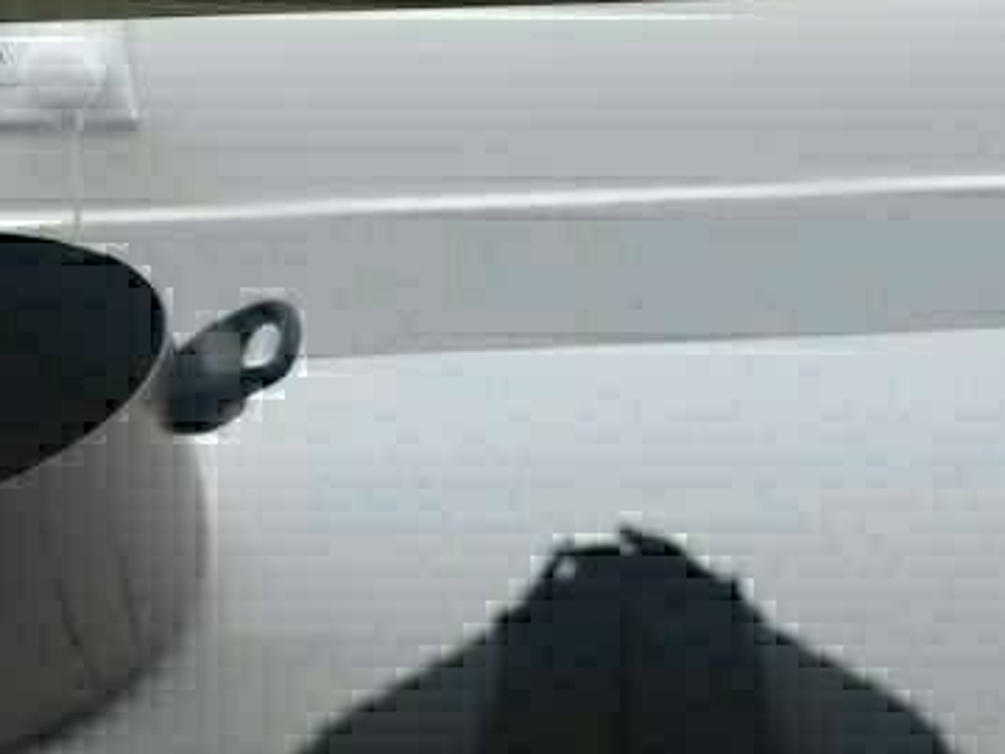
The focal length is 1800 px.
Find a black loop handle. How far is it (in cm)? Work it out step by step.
Pixel: (213, 381)
Edge pixels: (201, 331), (253, 392)
Apparent size = sqrt((253 - 201)**2 + (392 - 331)**2) = 80 px
True size ~ 3.5 cm
Depth = focal length * true size / apparent size = 1800 * 3.5 / 80 = 78.8 cm
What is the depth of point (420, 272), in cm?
95.6
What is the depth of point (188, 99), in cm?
90.9
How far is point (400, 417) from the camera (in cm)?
95.5
